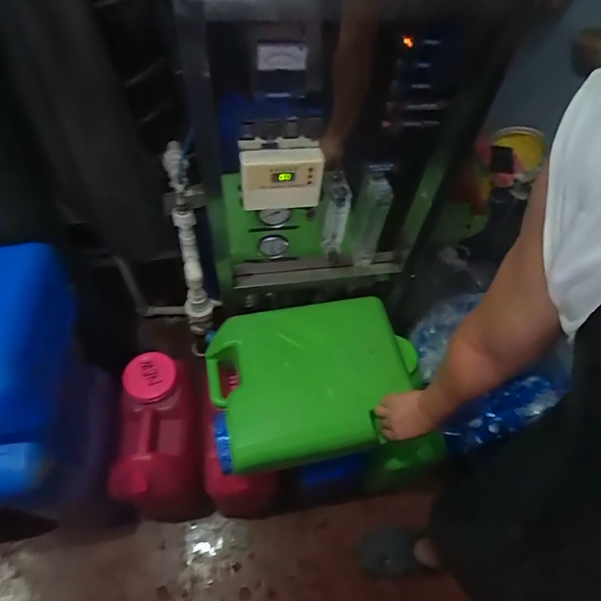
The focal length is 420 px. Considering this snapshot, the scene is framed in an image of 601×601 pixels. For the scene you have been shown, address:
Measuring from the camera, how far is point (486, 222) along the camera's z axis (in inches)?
51.28

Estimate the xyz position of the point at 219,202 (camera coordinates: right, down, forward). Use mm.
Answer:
(-203, -245, 1048)

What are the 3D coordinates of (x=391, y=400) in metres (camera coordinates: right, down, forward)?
(0.170, 0.188, 0.788)

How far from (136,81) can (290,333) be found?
0.715 m

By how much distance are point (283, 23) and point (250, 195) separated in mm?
256

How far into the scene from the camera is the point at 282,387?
2.847 feet

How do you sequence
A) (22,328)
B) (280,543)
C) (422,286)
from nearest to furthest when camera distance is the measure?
(22,328) < (280,543) < (422,286)

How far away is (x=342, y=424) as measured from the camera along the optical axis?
2.867 feet

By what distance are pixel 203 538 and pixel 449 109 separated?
1.216 meters

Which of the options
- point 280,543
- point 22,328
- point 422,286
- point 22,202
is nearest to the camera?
point 22,328

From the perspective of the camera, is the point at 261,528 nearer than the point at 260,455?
No

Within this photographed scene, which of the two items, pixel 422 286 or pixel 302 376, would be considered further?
pixel 422 286

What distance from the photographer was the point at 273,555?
116.7cm

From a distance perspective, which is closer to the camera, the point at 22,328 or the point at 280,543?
the point at 22,328

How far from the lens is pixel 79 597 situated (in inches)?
42.27

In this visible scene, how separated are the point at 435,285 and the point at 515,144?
57.6 centimetres

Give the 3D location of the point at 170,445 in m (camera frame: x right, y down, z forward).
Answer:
(-0.299, 0.333, 0.962)

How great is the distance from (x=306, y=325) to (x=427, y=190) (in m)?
0.370

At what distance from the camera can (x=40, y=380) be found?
74.4 centimetres

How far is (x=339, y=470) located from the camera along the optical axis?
97.6 centimetres

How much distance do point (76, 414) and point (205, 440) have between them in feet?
0.969

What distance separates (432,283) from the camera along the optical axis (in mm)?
1347

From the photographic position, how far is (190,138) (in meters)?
0.941
